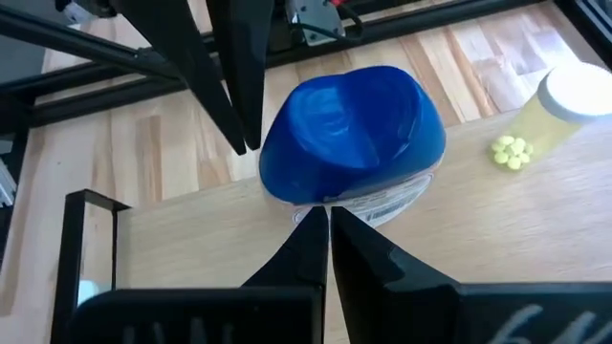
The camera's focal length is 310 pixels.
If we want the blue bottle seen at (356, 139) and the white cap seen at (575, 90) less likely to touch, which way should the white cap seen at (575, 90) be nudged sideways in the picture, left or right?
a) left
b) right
b) right
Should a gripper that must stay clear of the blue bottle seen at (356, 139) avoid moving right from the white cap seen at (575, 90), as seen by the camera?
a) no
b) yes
a) no
